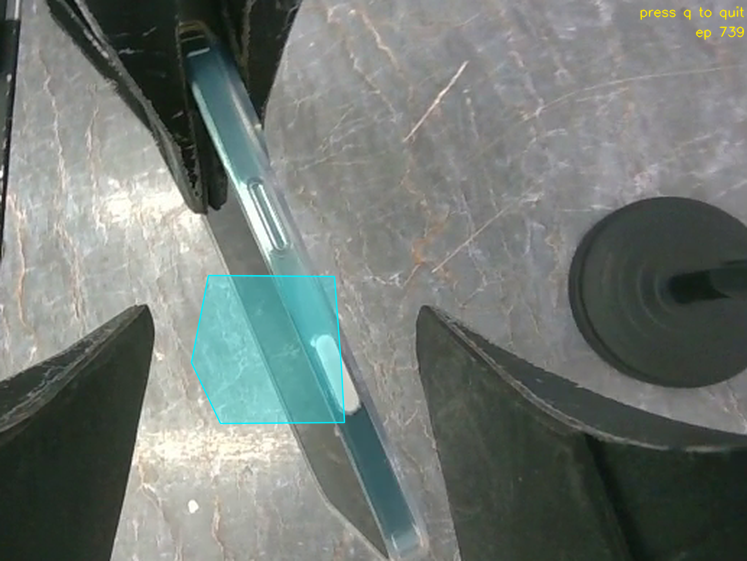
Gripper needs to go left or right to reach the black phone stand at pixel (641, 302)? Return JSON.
{"result": "right"}

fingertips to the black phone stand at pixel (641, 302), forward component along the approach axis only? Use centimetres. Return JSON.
{"result_cm": 10.3}

